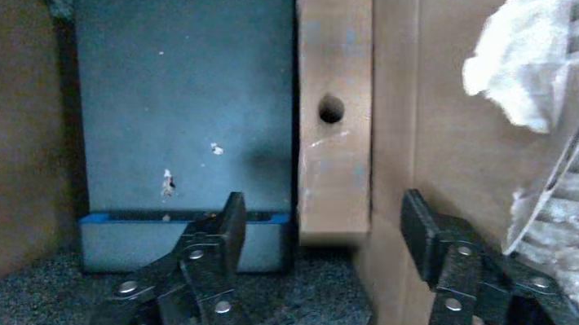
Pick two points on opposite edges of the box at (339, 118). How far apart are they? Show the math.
True size ≈ 4.7 cm
Edges: (299, 118), (371, 118)
Size in the image = 371 − 299 = 72 px
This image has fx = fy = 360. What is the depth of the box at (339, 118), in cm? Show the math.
Distance = focal length × true size / size in the image = 360 × 4.7 / 72 = 23.5 cm
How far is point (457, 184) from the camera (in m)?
0.148
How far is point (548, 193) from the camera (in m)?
0.105
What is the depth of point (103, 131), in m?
0.276
